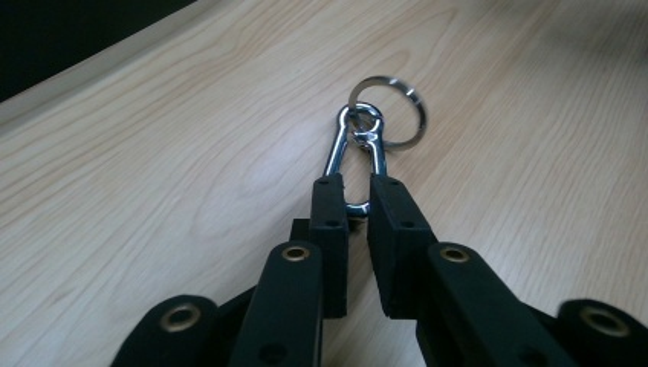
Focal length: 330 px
Does the surface at (107, 179) appear closer to the camera than the surface at (161, 14) in this picture? Return a boolean. True
Judging from the image, how far is the surface at (178, 243) from the silver carabiner clip at (355, 156)? Approx. 65 mm
Identify whichever of the surface at (178, 243) and the surface at (164, 26) lies farther from the camera. The surface at (164, 26)
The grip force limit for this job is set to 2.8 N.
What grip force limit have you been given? My grip force limit is 2.8 N.
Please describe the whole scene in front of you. My two black gripper fingers reach in from the bottom of the view, with a silver metal clip between their tips. A metal ring hangs through the end of the clip. Beneath them is a pale wood-grain surface, with a dark area beyond its edge in the upper left corner.
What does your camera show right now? Your black gripper fingers are closed around a shiny silver clip with a metal ring attached, over a light wood-grain surface.
Tell me the distance from the viewpoint to the silver carabiner clip at (355, 156). Approx. 118 mm
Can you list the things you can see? I can see a silver clip, a metal ring, my black gripper fingers and a light wood-grain surface.
